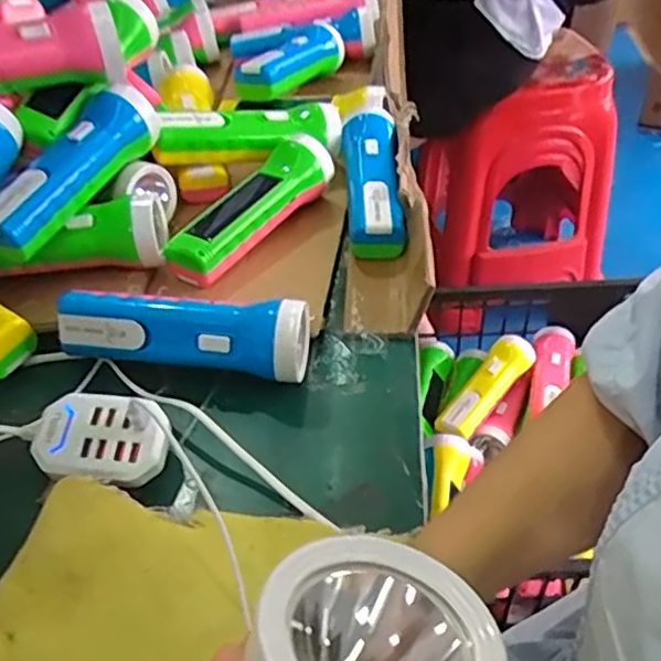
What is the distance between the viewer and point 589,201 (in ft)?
4.75

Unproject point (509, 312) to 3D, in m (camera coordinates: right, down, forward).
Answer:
(0.230, -0.021, 0.909)

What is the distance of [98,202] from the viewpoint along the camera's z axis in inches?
20.76

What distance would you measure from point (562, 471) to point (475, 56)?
1.22 m

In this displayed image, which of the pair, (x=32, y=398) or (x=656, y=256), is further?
(x=656, y=256)

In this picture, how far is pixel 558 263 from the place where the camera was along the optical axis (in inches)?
59.48

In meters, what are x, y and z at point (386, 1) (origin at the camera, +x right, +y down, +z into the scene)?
(0.068, -0.392, 0.888)

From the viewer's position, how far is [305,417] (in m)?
0.45

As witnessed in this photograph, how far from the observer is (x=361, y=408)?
0.45 metres

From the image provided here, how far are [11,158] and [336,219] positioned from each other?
0.25 metres

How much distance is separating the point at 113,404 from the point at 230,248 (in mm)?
167

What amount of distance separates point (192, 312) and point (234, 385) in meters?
0.05

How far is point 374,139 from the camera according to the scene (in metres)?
0.61

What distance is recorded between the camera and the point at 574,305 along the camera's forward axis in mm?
901

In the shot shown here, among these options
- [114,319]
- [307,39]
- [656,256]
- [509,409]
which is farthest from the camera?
[656,256]

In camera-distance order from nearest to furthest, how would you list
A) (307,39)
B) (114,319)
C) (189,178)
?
(114,319), (189,178), (307,39)

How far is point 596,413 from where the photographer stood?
363 mm

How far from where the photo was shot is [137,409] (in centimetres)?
38.5

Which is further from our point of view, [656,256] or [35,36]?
[656,256]

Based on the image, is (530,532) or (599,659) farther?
(530,532)

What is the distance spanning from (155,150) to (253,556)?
34.2cm

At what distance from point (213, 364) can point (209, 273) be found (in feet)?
0.29

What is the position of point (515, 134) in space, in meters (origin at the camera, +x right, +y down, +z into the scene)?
(0.344, -0.361, 1.349)
